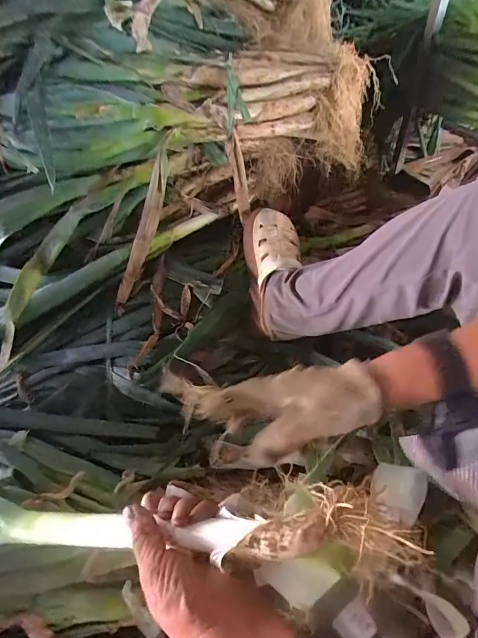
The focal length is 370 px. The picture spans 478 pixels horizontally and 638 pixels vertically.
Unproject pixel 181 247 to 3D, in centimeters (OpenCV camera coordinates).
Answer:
(-11.4, -14.2, 74.3)

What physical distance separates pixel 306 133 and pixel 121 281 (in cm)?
44.7

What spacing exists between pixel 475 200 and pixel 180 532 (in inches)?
16.75

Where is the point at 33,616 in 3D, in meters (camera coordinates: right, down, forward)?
(-0.247, 0.358, 0.451)

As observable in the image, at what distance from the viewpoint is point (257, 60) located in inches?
26.48

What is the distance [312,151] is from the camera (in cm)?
72.5

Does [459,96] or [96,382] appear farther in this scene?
[459,96]

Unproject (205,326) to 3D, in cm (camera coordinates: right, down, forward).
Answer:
(-6.3, 1.5, 69.5)

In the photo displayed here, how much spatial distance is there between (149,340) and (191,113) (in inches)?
15.89

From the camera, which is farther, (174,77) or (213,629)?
(174,77)

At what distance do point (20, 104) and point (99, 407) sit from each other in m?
0.522

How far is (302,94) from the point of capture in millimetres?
654

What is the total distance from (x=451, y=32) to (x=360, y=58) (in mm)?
414

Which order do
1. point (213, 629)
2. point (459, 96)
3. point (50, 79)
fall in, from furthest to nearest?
point (459, 96) > point (50, 79) > point (213, 629)

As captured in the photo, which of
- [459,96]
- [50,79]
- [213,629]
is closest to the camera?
[213,629]

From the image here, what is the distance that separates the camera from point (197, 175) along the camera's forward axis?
2.445 feet

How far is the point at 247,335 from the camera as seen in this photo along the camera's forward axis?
2.325 ft

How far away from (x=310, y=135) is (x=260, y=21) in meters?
0.262

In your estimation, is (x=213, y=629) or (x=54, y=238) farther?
(x=54, y=238)

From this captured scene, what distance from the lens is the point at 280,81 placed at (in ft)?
2.133

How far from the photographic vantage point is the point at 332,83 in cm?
63.6

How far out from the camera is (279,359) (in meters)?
0.718

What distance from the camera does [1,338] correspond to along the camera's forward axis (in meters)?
0.685
